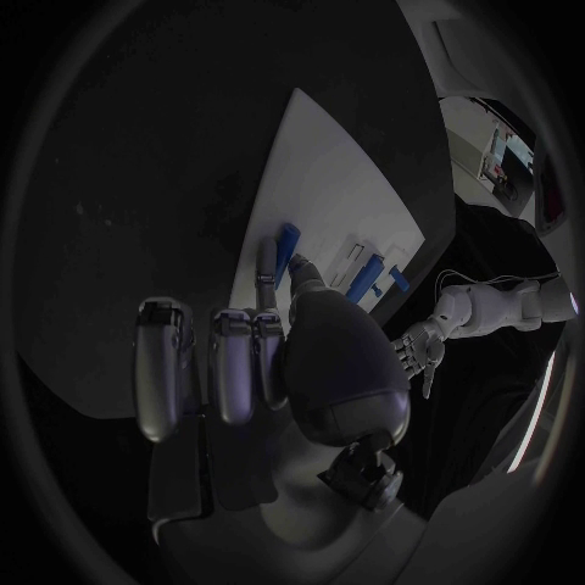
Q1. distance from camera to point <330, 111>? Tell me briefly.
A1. That's 8.9 cm.

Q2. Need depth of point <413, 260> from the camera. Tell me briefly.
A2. Roughly 35.8 cm.

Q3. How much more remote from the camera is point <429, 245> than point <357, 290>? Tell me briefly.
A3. Just about 14.8 cm.

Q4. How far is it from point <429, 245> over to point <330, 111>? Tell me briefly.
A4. roughly 47.1 cm

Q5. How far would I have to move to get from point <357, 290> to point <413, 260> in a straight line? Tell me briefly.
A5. Straight line: 28.5 cm.

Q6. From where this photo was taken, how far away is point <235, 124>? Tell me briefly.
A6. Point <235, 124> sits about 7.5 cm away.

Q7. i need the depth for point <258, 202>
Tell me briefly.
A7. That's 11.3 cm.

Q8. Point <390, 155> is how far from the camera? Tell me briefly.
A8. Maybe 13.1 cm.

